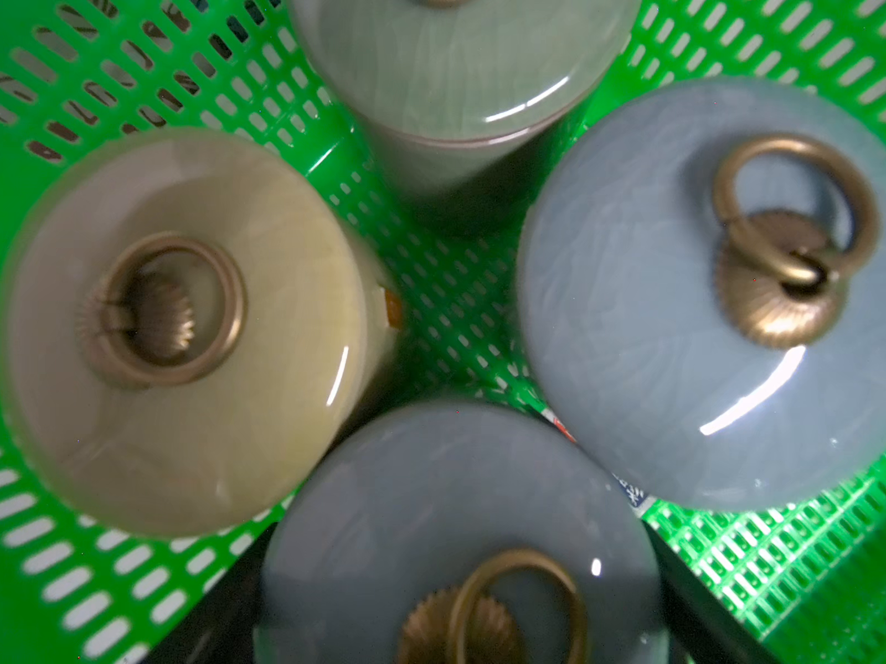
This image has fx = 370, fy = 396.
[request] How far in the gripper's pointing direction does the basket located at (796, 575) lie beyond the fingertips? Roughly is fine.
[reply] about 3 cm
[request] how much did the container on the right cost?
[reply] i can't tell its price from the photo.
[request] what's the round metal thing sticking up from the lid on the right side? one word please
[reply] ring
[request] Tell me the horizontal and vertical moves to align the end effector with the basket located at (796, 575). Roughly is fine.
[reply] right 13 cm and down 6 cm
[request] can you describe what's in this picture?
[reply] four glossy lidded jars in grey-green, yellowish beige and blue-grey sit in a bright green plastic basket with slotted sides, and brass-coloured rings show on their lids.
[request] Would you say the blue-grey tea canister located at (450, 499) is less than 2 cm from the gripper's fingertips? (Y/N)
[reply] N
